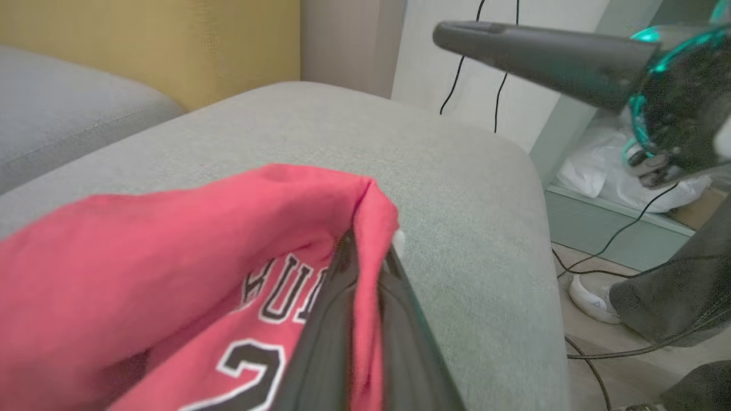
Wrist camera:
* **the spot at (x=79, y=124) z-depth:** 396 mm.
* **distance the spot at (x=79, y=124) to the spot at (x=270, y=68):** 366 mm.
* **the spot at (x=348, y=81) z distance from camera:** 706 mm.
* **range to the spot at (x=270, y=68):** 617 mm.
* **the spot at (x=165, y=68) camera distance:** 498 mm.
* **d(the spot at (x=165, y=68), the spot at (x=110, y=47)):** 135 mm.
